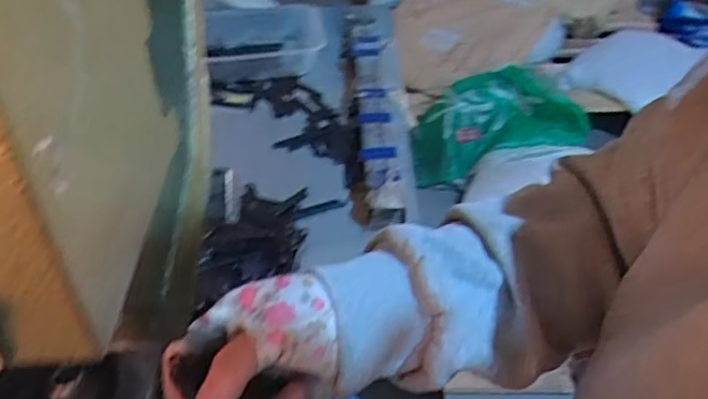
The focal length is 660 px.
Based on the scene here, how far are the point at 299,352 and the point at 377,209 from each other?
20.2cm

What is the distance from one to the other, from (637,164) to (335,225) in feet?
0.771

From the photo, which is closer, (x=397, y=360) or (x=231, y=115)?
(x=397, y=360)

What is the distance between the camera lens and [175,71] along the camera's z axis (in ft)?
0.753

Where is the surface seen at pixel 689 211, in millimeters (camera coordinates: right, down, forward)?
(157, 6, 309)

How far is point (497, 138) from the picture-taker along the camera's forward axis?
1.855m

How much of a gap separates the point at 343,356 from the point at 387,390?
0.063m

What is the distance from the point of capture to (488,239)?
1.301ft

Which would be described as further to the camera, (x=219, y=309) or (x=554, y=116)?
(x=554, y=116)

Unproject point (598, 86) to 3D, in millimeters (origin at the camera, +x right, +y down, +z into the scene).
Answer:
(750, -348, 2027)

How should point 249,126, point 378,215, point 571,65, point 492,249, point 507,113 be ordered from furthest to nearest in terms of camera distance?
1. point 571,65
2. point 507,113
3. point 249,126
4. point 378,215
5. point 492,249

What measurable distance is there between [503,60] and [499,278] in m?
1.912

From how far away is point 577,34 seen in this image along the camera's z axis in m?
2.179

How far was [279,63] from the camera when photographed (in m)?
0.706

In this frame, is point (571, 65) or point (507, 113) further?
point (571, 65)

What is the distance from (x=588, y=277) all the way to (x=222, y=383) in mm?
230

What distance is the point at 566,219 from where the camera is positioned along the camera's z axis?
400mm

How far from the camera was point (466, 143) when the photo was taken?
73.42 inches

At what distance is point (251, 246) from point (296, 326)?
0.549ft

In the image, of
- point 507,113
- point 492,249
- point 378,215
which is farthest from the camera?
point 507,113

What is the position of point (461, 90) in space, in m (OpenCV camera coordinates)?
(0.310, -0.313, 1.897)

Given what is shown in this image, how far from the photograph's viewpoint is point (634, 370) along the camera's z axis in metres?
0.318

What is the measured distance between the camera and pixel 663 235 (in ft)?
1.059
